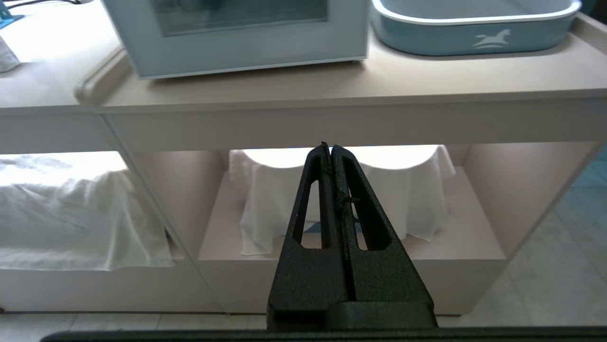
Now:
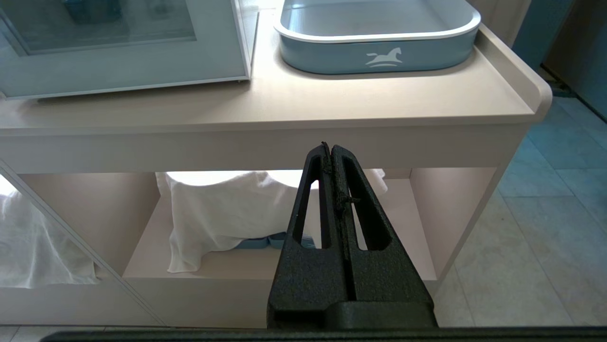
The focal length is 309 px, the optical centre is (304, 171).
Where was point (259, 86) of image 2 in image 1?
[374, 65]
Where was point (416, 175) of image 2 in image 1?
[472, 161]
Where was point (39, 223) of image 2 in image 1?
[120, 206]
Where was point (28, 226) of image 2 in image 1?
[109, 210]
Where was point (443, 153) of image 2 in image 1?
[550, 127]
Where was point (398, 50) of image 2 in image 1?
[507, 32]
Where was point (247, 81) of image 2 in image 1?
[364, 61]
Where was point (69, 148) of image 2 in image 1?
[197, 124]
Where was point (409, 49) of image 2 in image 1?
[517, 30]
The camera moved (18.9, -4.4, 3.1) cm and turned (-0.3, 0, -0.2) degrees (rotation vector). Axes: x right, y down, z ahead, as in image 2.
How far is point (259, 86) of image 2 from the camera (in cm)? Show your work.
Same point in image 1: (374, 65)
Lens distortion: small
Corrected for the turn = (374, 65) rotated by (0.3, 0, 0.2) degrees = (374, 63)
Disparity in x = 374 - 259 = 115 px
Pixels from centre = 374 - 304 = 70 px
Depth = (focal length * move right - pixels from centre * move ahead) / disparity = (309 * 18.9 - 70 * 3.1) / 115 = (5840.1 - 217) / 115 = 5623.1 / 115 = 48.9 cm
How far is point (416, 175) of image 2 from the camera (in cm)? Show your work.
Same point in image 1: (472, 161)
Lens distortion: small
Corrected for the turn = (472, 161) rotated by (0.3, 0, 0.2) degrees = (472, 160)
Disparity in x = 472 - 416 = 56 px
Pixels from centre = 472 - 304 = 168 px
Depth = (focal length * move right - pixels from centre * move ahead) / disparity = (309 * 18.9 - 168 * 3.1) / 56 = (5840.1 - 520.8) / 56 = 5319.3 / 56 = 95.0 cm
